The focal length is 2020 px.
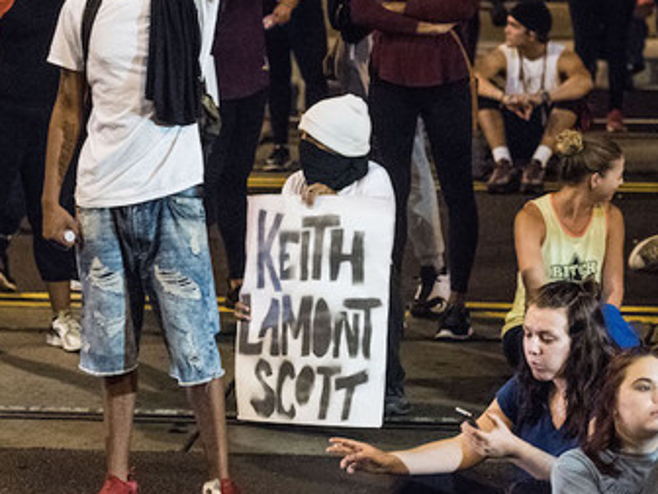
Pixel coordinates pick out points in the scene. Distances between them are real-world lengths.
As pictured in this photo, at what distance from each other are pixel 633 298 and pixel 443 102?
6.25ft

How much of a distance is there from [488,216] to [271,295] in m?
3.73

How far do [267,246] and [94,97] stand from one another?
145 cm

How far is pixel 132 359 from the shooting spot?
710cm

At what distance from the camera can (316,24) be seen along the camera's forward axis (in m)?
12.5

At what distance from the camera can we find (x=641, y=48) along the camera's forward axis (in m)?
16.3

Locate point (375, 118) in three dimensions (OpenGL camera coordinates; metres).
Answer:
(0.20, 0.56, -8.84)

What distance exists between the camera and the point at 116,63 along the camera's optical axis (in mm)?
6827

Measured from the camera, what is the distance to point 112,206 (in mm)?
6907

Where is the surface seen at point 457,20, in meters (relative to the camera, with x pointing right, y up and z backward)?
(0.56, 0.99, -8.89)

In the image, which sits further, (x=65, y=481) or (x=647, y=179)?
(x=647, y=179)

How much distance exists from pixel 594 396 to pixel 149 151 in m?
1.70

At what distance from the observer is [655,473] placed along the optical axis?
6.15 m

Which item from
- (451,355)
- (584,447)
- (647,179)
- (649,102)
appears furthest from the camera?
(649,102)

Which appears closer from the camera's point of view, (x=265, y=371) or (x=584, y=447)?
(x=584, y=447)

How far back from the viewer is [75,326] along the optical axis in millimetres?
9211

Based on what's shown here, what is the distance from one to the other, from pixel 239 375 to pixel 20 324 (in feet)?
6.01

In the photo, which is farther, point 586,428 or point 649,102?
point 649,102

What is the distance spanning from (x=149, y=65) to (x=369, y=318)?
5.84 ft

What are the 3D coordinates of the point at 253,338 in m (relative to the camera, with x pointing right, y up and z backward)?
(-0.31, -0.37, -8.19)

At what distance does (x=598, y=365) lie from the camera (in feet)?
22.0

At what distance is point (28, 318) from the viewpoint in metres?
9.75

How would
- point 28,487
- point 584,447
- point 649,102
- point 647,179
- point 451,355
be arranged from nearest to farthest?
1. point 584,447
2. point 28,487
3. point 451,355
4. point 647,179
5. point 649,102
